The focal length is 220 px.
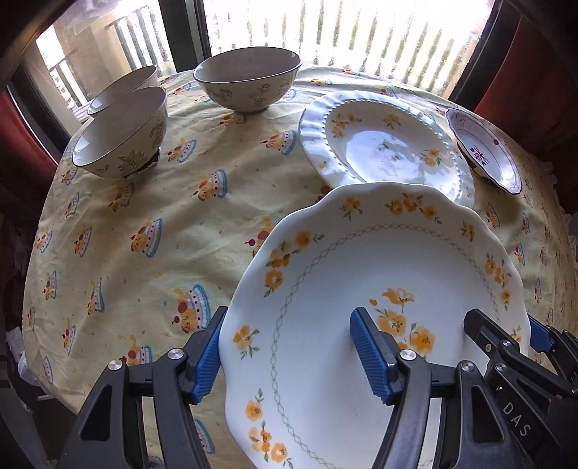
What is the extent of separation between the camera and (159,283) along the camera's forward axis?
0.542 ft

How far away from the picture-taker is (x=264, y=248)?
108 millimetres

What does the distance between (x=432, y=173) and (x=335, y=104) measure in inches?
5.36

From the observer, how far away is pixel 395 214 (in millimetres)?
130

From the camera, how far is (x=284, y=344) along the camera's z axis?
110mm

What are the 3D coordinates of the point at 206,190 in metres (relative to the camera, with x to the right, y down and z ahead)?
(-0.077, -0.056, 0.185)

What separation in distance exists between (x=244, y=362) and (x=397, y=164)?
0.236 m

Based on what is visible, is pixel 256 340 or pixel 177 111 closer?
pixel 256 340

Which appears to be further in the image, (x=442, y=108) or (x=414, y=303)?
(x=442, y=108)

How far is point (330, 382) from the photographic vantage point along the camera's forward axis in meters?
0.110

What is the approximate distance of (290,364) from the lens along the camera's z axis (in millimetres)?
108

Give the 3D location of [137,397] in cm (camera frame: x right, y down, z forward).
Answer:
(-6.0, 5.7, 5.7)

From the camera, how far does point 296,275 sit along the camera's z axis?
0.391 feet

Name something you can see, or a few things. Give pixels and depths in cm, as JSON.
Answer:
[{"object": "scalloped plate", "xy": [380, 274], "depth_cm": 13.2}]

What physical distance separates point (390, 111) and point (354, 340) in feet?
0.880

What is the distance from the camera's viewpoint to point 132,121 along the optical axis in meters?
0.181

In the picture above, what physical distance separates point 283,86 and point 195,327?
24.8 centimetres

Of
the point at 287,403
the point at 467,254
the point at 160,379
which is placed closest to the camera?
the point at 160,379
